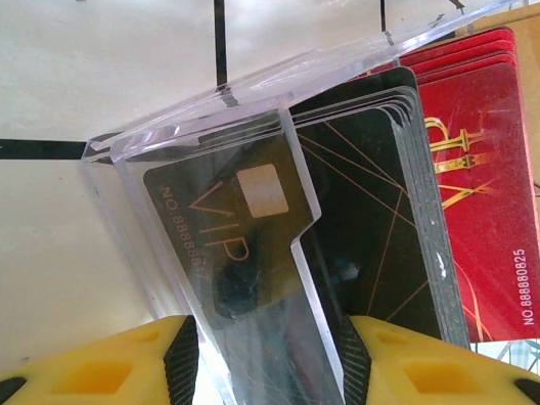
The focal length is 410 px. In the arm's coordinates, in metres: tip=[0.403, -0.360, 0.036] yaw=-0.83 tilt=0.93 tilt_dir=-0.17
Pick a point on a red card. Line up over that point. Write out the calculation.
Red card: pixel (471, 103)
Spot straight below the gripper: (198, 314)
Error right in the picture ≈ 0.041 m
Error up in the picture ≈ 0.057 m
Picture right, in the arm's axes = (cos(yaw), sin(yaw)) = (cos(-0.83), sin(-0.83)) = (0.675, -0.738)
Picture up, in the arm's axes = (-sin(yaw), cos(yaw)) = (0.738, 0.675)
Move = error right * picture right + error up * picture up = 0.041 * (0.675, -0.738) + 0.057 * (0.738, 0.675) = (0.070, 0.008) m
Goal = tip + move = (0.403, -0.360) + (0.070, 0.008) = (0.473, -0.352) m
Distance to move = sqrt(0.070^2 + 0.008^2) = 0.070 m
Lined up before the move (within 0.02 m)? 0.070 >= 0.02, so no
